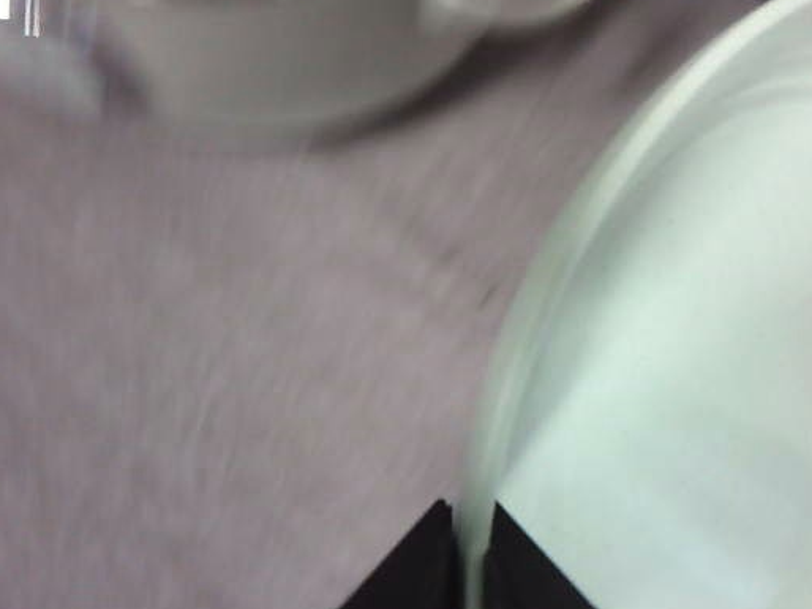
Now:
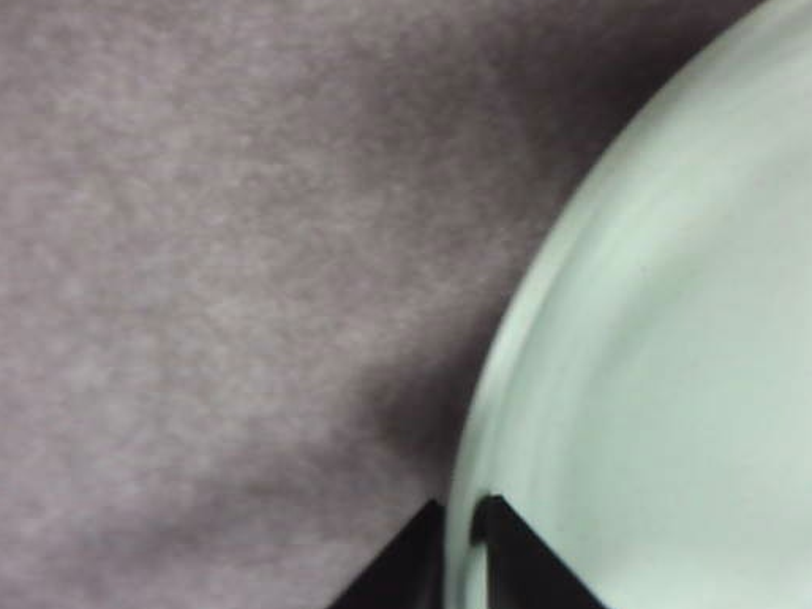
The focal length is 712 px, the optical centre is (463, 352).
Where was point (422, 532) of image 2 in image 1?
on the gripper
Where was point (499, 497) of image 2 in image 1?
moved
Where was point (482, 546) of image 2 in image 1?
on the gripper
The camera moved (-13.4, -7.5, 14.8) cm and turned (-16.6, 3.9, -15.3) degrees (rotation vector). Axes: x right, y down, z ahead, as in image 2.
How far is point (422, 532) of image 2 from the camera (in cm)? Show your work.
Same point in image 1: it moves with the camera, so can't triangulate
Estimated depth ≈ 11.0 cm
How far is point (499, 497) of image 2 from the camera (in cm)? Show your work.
Same point in image 1: it moved, so can't triangulate
Estimated depth ≈ 12.6 cm
